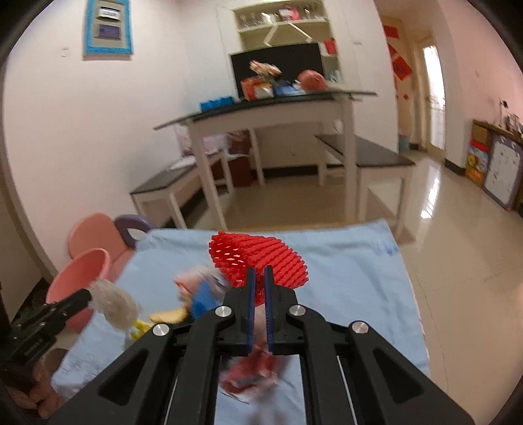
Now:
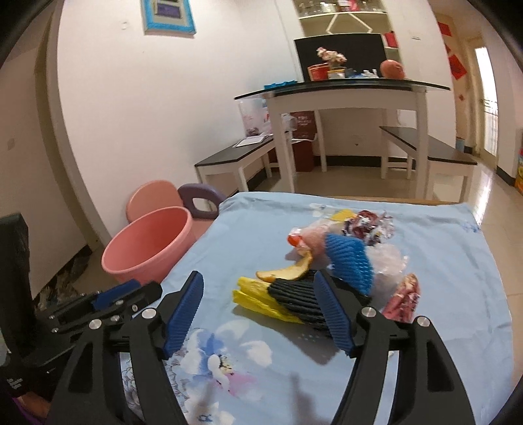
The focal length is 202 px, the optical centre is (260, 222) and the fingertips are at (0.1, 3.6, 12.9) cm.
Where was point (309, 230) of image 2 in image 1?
[187, 276]
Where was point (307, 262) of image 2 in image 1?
[185, 307]
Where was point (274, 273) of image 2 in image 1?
[160, 316]
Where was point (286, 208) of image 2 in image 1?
[185, 246]
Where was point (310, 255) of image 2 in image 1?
[190, 299]
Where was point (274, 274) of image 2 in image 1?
[160, 317]
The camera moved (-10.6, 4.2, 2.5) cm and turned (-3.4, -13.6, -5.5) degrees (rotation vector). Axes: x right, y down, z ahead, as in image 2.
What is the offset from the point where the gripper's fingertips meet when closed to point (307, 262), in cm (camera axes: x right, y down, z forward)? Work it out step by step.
Match in image 1: (185, 307)
Lens distortion: too large to triangulate
Estimated depth ≈ 23.4 cm
Right of the camera ≈ 5.7 cm
Down from the camera ≈ 4.8 cm
From the fingertips = (right, down, depth) - fingertips = (5.7, 4.8, 23.4) - (0.1, 3.6, 12.9) = (5.6, 1.2, 10.5) cm
Would closing now pinch that exact spot? no
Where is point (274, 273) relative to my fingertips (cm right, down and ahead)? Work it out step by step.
Match in image 1: (160, 316)
Lens distortion: too large to triangulate
Estimated depth ≈ 24.3 cm
Right of the camera ≈ 1.7 cm
Down from the camera ≈ 6.4 cm
From the fingertips = (right, down, depth) - fingertips = (1.7, 6.4, 24.3) - (0.1, 3.6, 12.9) = (1.6, 2.8, 11.4) cm
Would closing now pinch that exact spot? no
